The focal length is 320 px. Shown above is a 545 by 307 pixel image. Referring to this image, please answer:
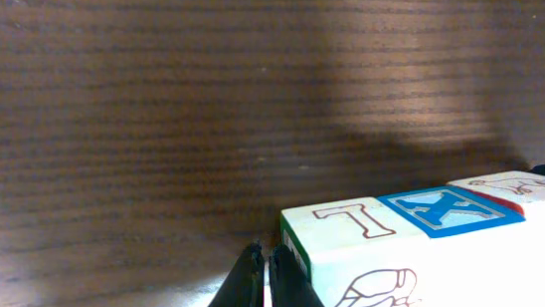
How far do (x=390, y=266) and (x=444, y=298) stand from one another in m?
0.02

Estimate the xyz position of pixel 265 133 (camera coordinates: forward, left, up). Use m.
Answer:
(0.095, 0.002, 0.006)

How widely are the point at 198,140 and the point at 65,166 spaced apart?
0.115 feet

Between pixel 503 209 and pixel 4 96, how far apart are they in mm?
135

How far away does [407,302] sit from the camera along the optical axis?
3.05 inches

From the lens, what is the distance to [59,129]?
0.08 m

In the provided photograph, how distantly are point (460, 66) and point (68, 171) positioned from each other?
4.92 inches

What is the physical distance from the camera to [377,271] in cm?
7.5

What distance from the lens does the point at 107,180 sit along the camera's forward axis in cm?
8.7

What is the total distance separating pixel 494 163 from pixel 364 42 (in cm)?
6.8

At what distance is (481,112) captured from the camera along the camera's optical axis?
11.4 cm

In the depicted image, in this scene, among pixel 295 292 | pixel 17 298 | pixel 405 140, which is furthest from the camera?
pixel 405 140

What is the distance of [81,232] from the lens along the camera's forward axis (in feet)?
0.28

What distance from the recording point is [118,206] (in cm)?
8.8

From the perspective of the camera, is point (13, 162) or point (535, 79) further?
point (535, 79)

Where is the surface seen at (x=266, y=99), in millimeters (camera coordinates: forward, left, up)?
(94, 2, 16)

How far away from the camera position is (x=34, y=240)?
0.08m

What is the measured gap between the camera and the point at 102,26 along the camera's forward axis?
81mm

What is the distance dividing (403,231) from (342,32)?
2.33 inches

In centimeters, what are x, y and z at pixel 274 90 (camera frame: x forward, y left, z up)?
(9.4, -0.1, 1.8)

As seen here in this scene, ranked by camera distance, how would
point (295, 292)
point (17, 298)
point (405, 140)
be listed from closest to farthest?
1. point (295, 292)
2. point (17, 298)
3. point (405, 140)

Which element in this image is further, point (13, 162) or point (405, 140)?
point (405, 140)

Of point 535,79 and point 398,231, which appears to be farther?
point 535,79
